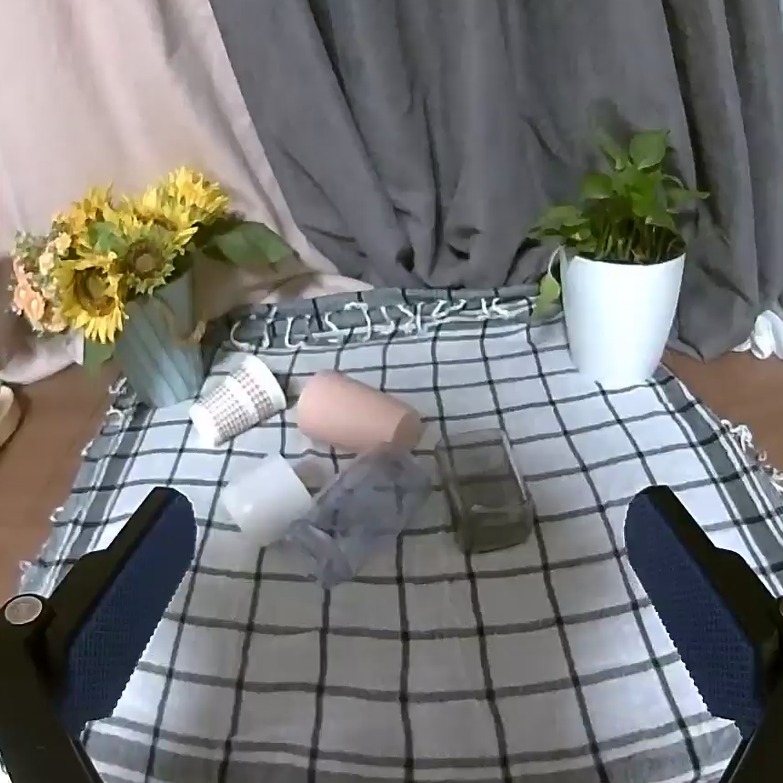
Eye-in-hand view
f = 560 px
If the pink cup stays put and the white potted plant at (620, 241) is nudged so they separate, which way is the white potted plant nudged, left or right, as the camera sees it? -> right
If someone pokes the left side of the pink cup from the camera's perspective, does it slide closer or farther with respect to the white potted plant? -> closer
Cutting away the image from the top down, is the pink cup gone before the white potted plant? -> no
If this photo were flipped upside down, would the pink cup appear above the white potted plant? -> yes
